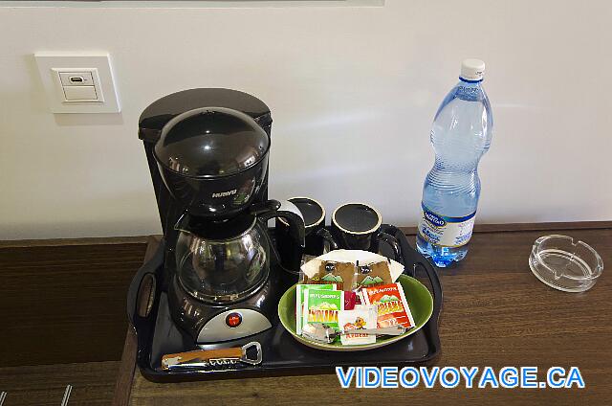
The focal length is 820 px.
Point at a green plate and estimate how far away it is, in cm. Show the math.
Pixel: (412, 298)
Opposite edges: (284, 327), (431, 307)
Size in the image = √((431 − 284)² + (327 − 307)²) = 148 px
Physical size ≈ 20.4 cm
Distance = focal length × physical size ÷ size in the image = 820 × 20.4 ÷ 148 = 113.0 cm
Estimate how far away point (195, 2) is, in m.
1.11
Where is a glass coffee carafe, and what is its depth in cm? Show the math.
Pixel: (228, 255)
Opposite edges: (178, 278), (302, 220)
Size in the image = √((302 − 178)² + (278 − 220)²) = 137 px
Physical size ≈ 18.0 cm
Distance = focal length × physical size ÷ size in the image = 820 × 18.0 ÷ 137 = 107.7 cm
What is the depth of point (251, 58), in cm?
115.4
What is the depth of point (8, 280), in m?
1.31
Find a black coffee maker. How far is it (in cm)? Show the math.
Pixel: (217, 212)
Opposite edges: (200, 89), (236, 338)
Size in the image = √((236 − 200)² + (338 − 89)²) = 252 px
Physical size ≈ 32.2 cm
Distance = focal length × physical size ÷ size in the image = 820 × 32.2 ÷ 252 = 104.8 cm
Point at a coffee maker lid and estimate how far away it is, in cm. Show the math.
Pixel: (211, 143)
Opposite edges: (155, 146), (269, 139)
Size in the image = √((269 − 155)² + (146 − 139)²) = 114 px
Physical size ≈ 13.3 cm
Distance = focal length × physical size ÷ size in the image = 820 × 13.3 ÷ 114 = 95.7 cm
